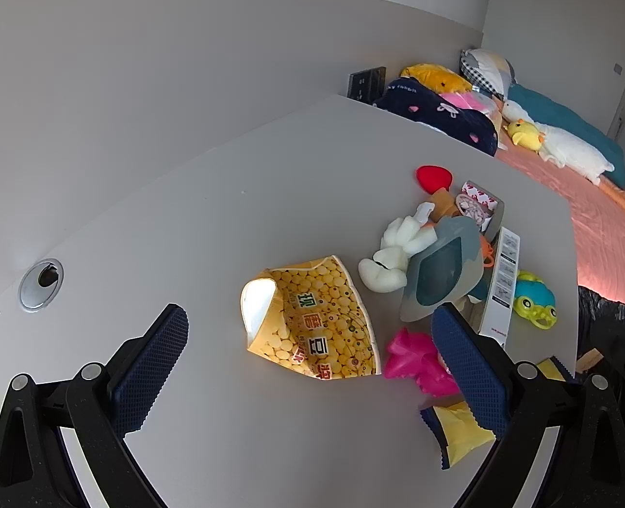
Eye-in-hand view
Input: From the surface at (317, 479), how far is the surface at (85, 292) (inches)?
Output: About 9.3 inches, straight-line.
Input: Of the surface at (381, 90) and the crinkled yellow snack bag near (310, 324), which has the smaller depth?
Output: The crinkled yellow snack bag near (310, 324), by the look of it.
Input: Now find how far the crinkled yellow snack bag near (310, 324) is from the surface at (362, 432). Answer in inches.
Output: The distance is about 3.2 inches.
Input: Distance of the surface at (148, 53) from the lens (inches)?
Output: 8.4 inches, roughly.
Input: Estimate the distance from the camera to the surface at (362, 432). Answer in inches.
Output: The depth is 6.5 inches.
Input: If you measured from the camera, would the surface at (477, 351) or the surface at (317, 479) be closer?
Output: The surface at (477, 351), I think.
